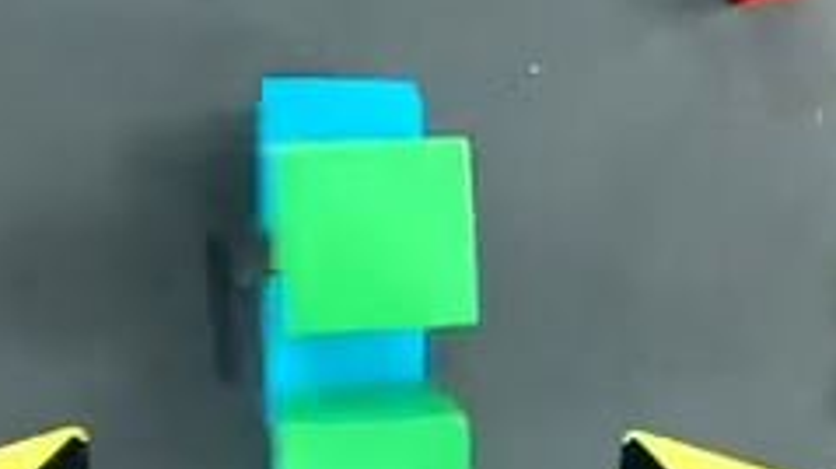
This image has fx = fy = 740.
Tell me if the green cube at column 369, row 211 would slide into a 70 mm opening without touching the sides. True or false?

True.

